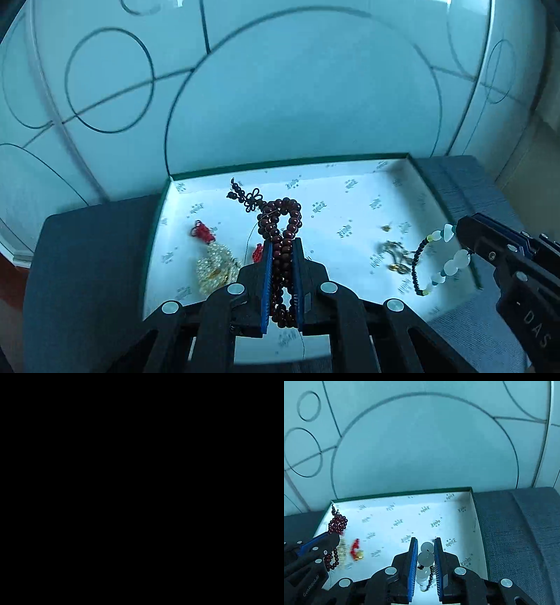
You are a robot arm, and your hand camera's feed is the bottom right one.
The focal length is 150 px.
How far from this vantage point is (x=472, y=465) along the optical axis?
31.4 centimetres

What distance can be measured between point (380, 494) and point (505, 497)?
271mm

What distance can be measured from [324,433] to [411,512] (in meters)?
0.266

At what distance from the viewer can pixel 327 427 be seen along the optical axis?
255 millimetres

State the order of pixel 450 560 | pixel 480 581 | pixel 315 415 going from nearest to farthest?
pixel 480 581, pixel 450 560, pixel 315 415

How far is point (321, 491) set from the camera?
0.369 meters

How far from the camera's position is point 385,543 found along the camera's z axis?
0.825ft

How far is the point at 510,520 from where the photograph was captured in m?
0.242

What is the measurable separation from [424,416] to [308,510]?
0.491 metres

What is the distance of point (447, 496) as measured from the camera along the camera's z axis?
292 mm

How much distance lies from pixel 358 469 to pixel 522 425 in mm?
383

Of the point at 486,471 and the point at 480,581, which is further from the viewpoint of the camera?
the point at 486,471

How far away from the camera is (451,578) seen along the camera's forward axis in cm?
6.5

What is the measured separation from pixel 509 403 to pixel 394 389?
0.218 m

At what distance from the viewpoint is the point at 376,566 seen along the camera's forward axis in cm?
21.7

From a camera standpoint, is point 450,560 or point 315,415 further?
point 315,415

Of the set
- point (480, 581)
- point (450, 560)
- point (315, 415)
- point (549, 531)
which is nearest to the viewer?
point (480, 581)

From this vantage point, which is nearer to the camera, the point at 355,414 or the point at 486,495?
the point at 355,414

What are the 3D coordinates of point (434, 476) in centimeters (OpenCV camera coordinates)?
(2.8, -3.7, 33.5)

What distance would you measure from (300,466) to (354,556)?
0.299 metres

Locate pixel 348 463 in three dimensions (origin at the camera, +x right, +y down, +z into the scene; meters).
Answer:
(-0.172, -0.071, 0.315)

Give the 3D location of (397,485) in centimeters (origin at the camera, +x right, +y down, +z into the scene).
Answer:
(-5.8, -1.8, 35.2)

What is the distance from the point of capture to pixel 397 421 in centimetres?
25.8
